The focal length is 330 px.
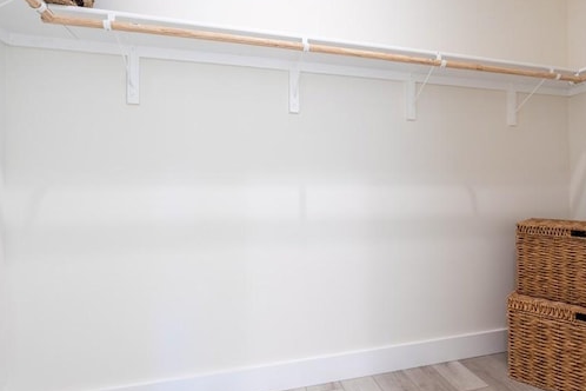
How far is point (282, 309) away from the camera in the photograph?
162 cm

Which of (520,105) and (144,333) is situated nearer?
(144,333)

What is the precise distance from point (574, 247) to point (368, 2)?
62.2 inches

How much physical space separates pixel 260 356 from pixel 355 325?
1.59 ft

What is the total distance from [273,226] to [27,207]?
0.97 m

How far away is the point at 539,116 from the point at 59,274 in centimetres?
259

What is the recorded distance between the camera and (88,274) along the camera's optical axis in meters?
1.47

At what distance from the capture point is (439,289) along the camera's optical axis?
5.83 feet

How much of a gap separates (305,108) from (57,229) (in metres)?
1.16

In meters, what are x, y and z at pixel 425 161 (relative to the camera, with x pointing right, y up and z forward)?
(0.73, 0.18, 1.75)

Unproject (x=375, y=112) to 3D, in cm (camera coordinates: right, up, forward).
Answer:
(44, 44, 170)

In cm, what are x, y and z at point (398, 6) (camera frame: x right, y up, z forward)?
(58, 103, 174)

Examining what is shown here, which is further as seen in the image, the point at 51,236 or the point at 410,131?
the point at 410,131

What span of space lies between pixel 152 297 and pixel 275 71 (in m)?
1.16

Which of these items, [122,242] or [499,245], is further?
[499,245]

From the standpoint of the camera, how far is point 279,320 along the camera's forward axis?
1.62 metres

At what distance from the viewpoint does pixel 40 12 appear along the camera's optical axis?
1.18 m

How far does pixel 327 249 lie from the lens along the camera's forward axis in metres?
1.66

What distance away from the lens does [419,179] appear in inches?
68.6

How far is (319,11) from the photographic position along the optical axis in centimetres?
166

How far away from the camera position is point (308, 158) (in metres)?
1.63
